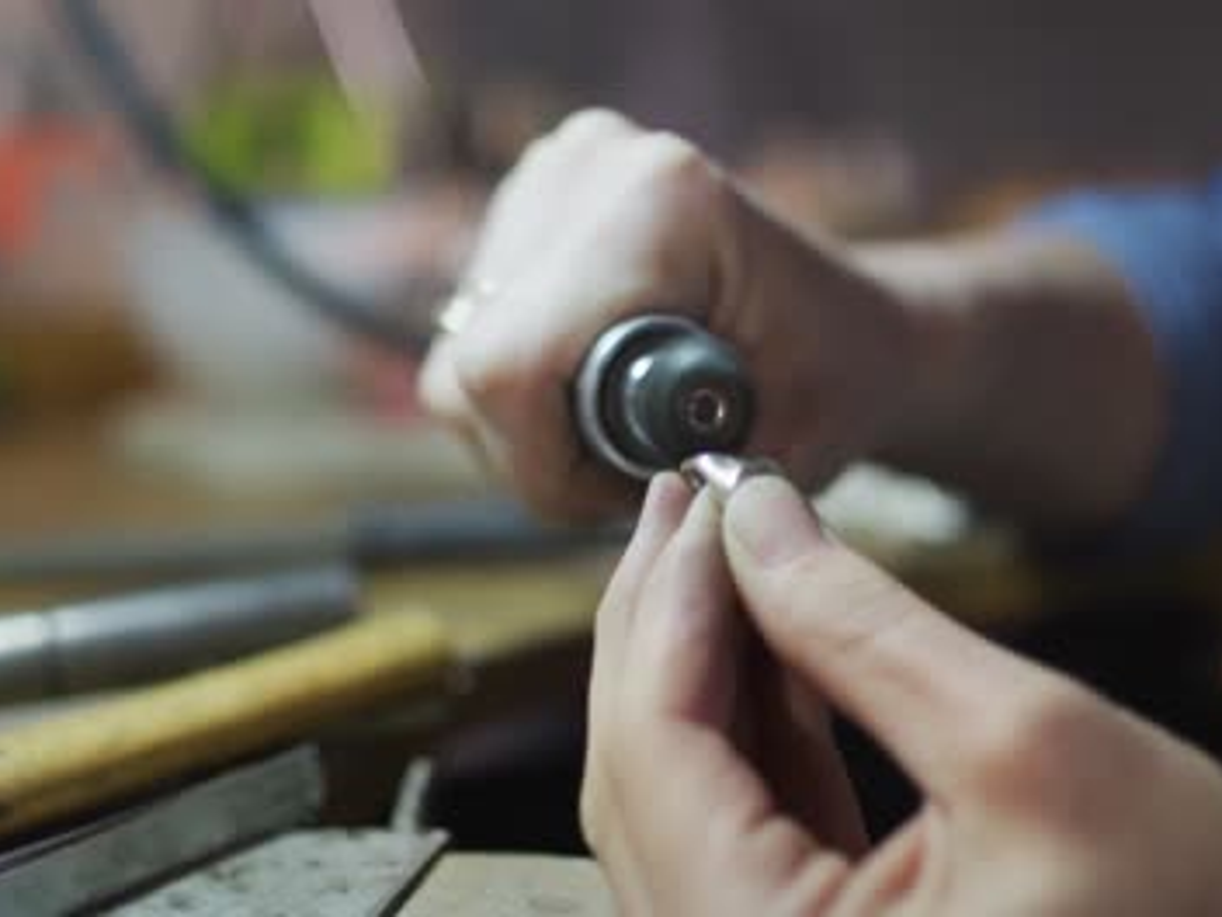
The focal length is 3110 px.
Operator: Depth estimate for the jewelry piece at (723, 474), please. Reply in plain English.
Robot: From where the picture was taken, the jewelry piece at (723, 474) is about 19.7 inches away.
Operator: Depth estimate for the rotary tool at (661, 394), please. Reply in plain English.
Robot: From where the picture was taken, the rotary tool at (661, 394) is about 21.2 inches away.
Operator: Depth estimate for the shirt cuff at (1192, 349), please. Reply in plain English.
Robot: From where the picture was taken, the shirt cuff at (1192, 349) is about 31.0 inches away.
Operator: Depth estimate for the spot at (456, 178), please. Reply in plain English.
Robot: From where the picture was taken, the spot at (456, 178) is about 43.2 inches away.
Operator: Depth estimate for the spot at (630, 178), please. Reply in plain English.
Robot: From where the picture was taken, the spot at (630, 178) is about 23.9 inches away.
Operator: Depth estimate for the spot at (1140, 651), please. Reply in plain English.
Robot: From where the picture was taken, the spot at (1140, 651) is about 33.4 inches away.
